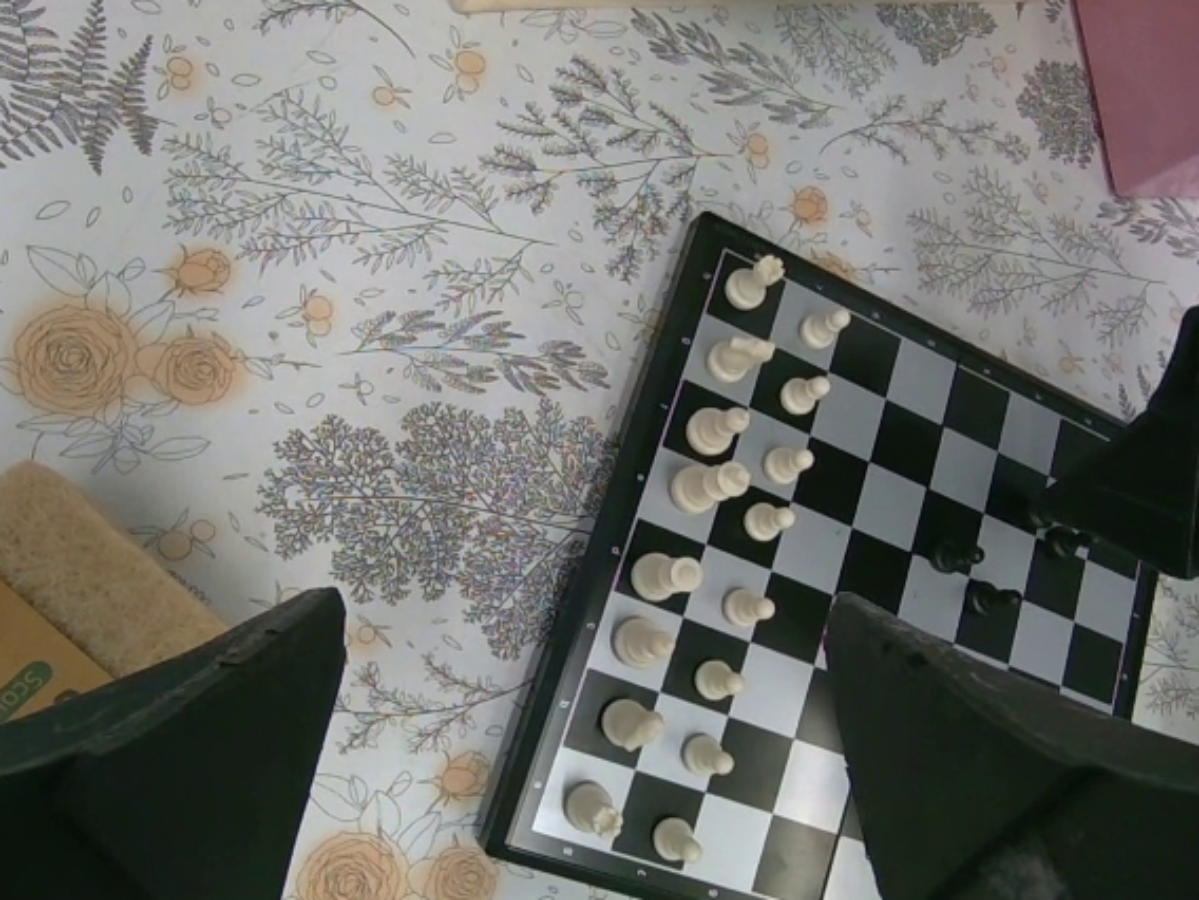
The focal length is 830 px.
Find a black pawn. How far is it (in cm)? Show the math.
Location: (950, 556)
Edges: (929, 556), (984, 556)
Size in pixels = 984 - 929 = 55 px
Real size ~ 2.3 cm
Depth = focal length * real size / size in pixels = 830 * 2.3 / 55 = 34.7 cm
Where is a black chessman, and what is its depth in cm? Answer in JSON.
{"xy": [988, 598], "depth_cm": 37.5}
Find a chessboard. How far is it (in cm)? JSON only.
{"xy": [936, 440], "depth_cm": 38.0}
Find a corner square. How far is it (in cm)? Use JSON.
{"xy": [794, 856], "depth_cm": 33.6}
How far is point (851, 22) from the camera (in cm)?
41.8
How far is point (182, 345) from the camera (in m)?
0.310
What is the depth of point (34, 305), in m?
0.298
